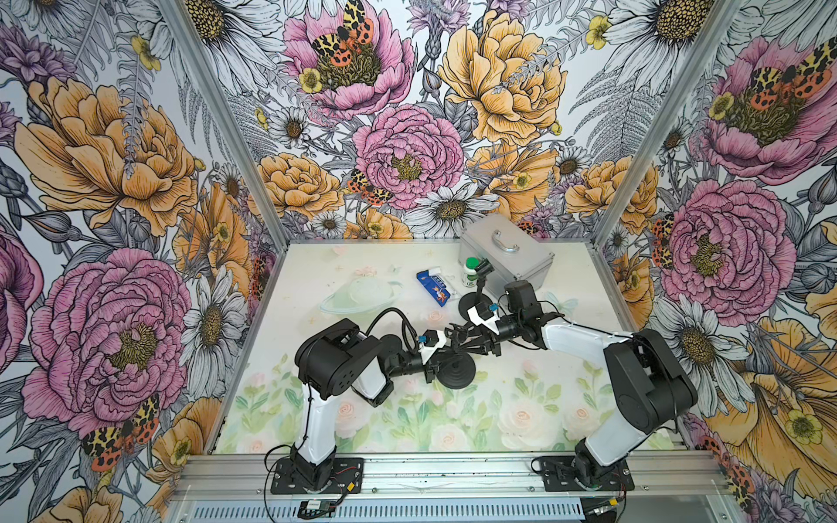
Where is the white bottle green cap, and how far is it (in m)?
(469, 278), 1.072 m
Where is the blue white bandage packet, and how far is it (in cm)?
(432, 279), 107.9 cm
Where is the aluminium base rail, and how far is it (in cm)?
(497, 476), 76.8 cm
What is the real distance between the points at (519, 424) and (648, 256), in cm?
63.7
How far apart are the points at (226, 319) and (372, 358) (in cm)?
57.5
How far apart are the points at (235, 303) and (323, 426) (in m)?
0.562
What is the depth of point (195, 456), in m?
0.804
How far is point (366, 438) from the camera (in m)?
0.809
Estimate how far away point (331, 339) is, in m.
0.573
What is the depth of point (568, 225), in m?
1.230
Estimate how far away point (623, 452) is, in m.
0.589
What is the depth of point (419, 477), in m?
0.767
